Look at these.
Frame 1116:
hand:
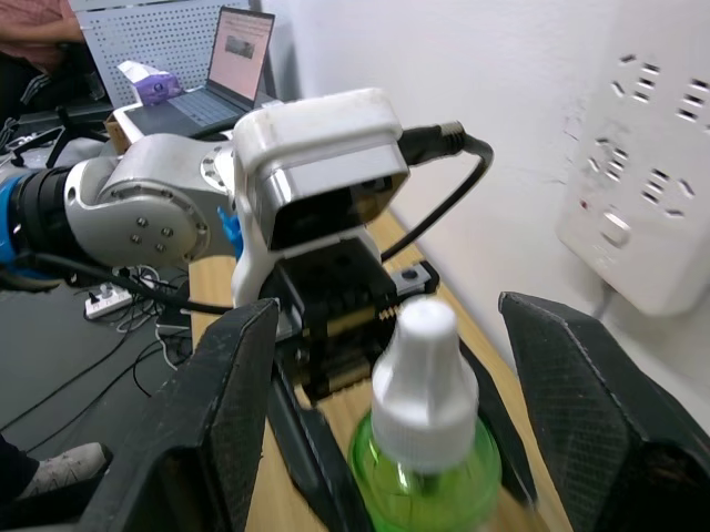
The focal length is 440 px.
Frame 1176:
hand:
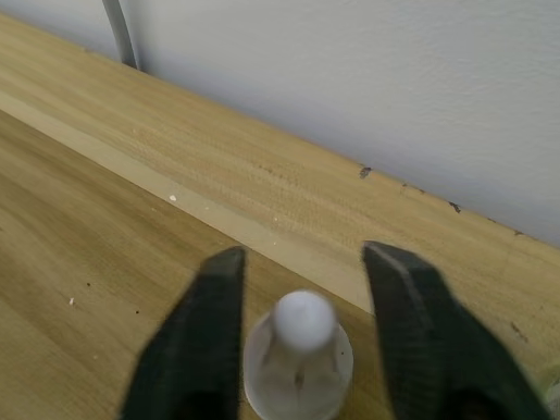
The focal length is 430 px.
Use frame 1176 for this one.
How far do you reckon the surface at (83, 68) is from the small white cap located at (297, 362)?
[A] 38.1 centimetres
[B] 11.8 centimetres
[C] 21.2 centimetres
C
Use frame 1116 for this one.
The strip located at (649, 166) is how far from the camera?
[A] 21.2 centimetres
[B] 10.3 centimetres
A
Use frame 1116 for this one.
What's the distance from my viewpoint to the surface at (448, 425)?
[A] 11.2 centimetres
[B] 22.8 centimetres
A
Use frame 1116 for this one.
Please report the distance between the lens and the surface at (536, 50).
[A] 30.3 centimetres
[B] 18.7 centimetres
A
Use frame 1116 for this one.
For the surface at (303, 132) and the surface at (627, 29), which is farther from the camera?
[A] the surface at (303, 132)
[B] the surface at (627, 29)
B
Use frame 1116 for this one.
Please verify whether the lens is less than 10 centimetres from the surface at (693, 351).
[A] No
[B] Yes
A
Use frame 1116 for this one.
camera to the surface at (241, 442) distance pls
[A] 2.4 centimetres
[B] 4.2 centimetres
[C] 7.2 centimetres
C
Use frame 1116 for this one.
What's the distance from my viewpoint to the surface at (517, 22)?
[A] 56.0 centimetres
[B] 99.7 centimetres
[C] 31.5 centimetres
C
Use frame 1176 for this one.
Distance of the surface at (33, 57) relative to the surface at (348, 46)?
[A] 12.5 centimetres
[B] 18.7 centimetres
B
